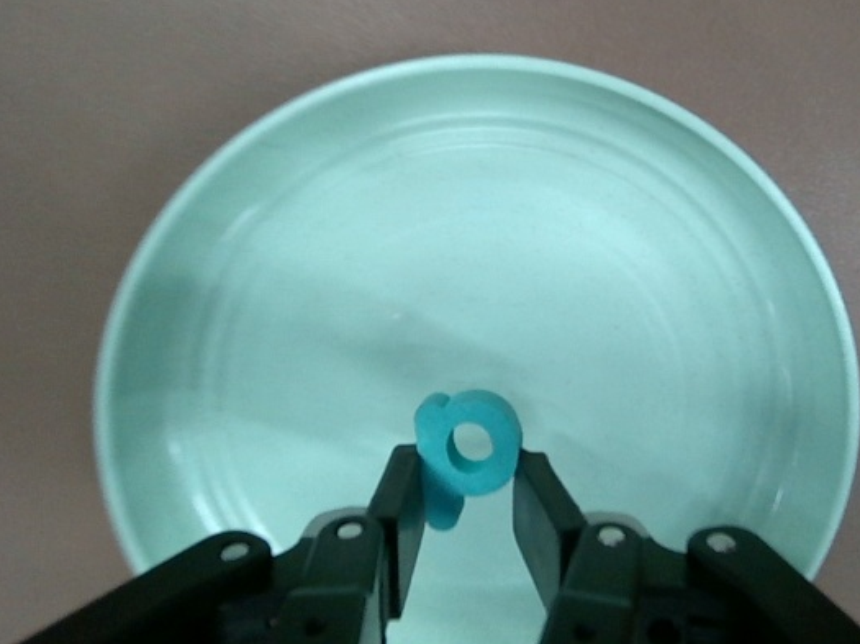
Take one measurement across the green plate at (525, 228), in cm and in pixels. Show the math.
True size ≈ 18.3 cm
Opposite edges: (112, 311), (846, 316)
Size in the image = √((846 - 112)² + (316 - 311)²) = 734 px
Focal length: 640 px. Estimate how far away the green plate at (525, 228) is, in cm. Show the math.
Distance from the camera = focal length · true size / size in the image = 640 · 18.3 / 734 = 16.0 cm
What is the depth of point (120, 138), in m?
0.174
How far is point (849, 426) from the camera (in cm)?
16.7
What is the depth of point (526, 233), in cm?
17.8
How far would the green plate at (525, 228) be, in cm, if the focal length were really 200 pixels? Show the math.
Distance from the camera = focal length · true size / size in the image = 200 · 18.3 / 734 = 5.0 cm
